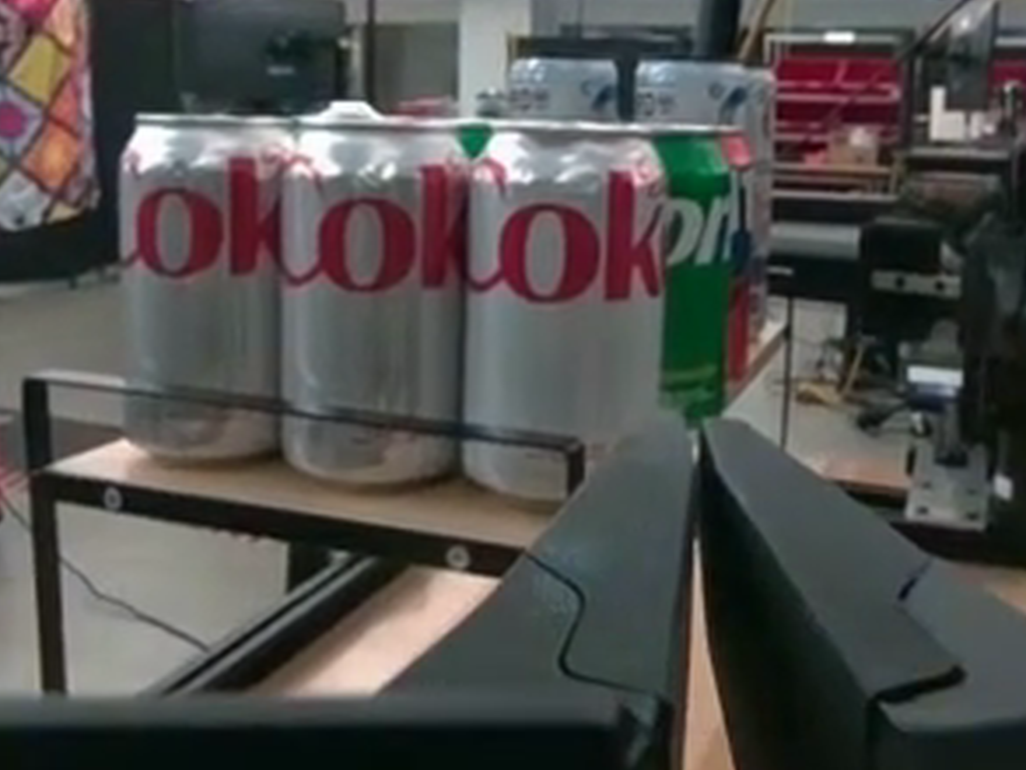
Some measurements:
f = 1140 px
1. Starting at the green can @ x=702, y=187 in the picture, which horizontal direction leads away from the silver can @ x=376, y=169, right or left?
Right.
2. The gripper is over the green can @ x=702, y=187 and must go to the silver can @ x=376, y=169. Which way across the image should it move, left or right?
Left.
